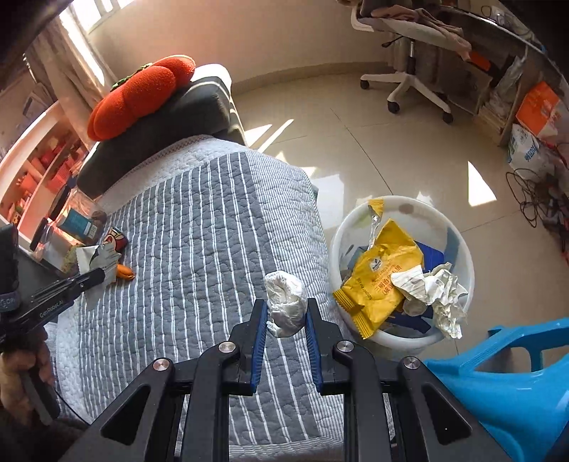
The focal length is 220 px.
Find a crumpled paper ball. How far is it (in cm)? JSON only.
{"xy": [285, 307], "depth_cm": 10.9}
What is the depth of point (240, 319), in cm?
26.3
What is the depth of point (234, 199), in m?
0.351
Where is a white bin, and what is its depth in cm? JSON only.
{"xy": [458, 245], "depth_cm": 21.8}
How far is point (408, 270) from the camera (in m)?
0.198
